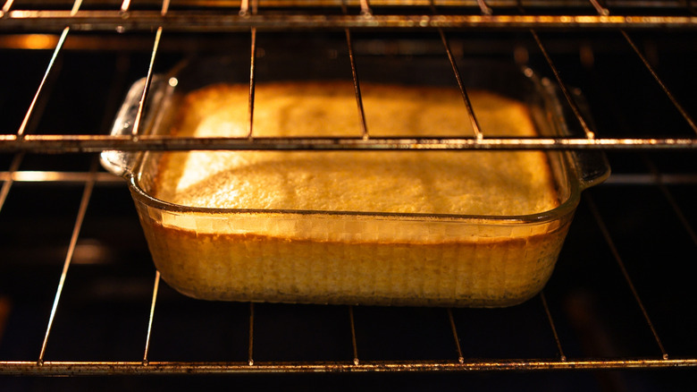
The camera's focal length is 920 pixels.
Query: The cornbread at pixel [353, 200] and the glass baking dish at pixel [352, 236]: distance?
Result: 3.0 cm
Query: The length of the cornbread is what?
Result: 21.4 cm
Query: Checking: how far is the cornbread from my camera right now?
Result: 46.4 cm
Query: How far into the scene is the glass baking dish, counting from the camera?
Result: 43.9 cm
